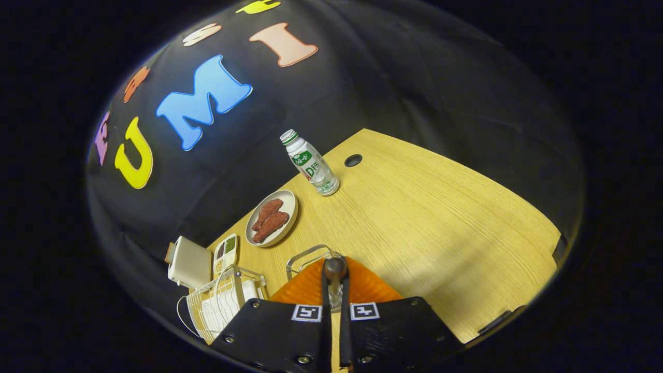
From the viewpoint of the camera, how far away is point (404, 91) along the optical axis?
0.547 meters

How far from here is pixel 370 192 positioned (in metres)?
0.350

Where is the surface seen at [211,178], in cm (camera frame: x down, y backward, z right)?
(-6.1, -50.3, -46.3)

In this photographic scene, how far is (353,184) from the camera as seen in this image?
0.398m

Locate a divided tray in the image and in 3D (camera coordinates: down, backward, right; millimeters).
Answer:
(226, 253), at (224, -436, -358)

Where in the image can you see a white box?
(189, 263)

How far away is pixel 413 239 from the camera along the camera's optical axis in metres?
0.230

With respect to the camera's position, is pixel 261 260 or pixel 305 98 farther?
pixel 305 98

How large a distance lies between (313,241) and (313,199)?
0.135 metres

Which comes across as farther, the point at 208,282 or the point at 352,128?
the point at 352,128

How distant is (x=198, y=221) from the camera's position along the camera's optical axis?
0.538 m

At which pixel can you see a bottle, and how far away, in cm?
(309,163), 33.8 cm

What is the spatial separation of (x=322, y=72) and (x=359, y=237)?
2.031 ft

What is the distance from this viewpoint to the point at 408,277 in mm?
190

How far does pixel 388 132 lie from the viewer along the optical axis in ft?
2.267

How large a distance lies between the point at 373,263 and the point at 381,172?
234mm

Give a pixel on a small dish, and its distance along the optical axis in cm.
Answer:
(272, 217), 43.1 cm

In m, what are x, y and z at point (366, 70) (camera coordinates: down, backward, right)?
(-0.563, -0.499, 0.120)

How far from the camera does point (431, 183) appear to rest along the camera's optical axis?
11.14 inches

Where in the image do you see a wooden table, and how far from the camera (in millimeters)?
(440, 217), 227 millimeters

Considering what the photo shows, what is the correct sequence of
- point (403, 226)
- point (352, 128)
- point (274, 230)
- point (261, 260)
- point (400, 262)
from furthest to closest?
point (352, 128)
point (274, 230)
point (261, 260)
point (403, 226)
point (400, 262)

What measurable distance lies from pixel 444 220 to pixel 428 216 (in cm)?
2.9
